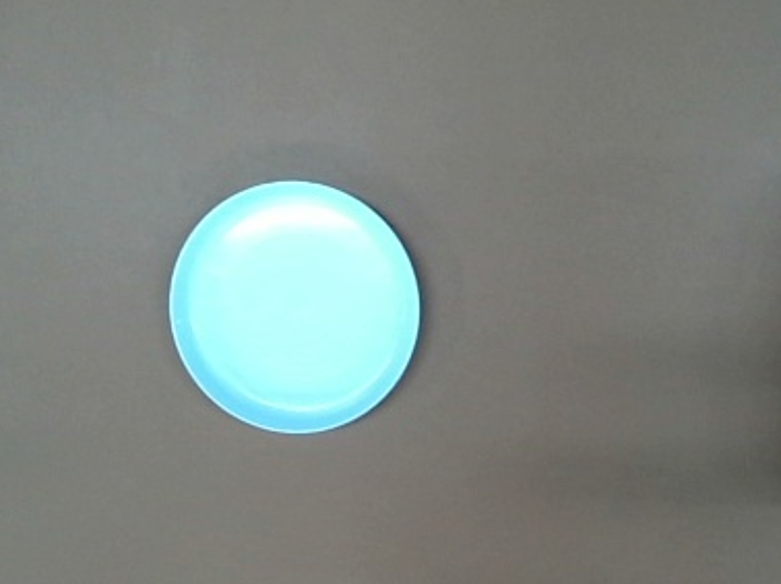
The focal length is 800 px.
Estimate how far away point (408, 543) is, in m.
0.631
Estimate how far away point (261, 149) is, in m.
0.590
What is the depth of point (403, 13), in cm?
57.0
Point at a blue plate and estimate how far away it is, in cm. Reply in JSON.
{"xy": [296, 308], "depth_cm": 60.2}
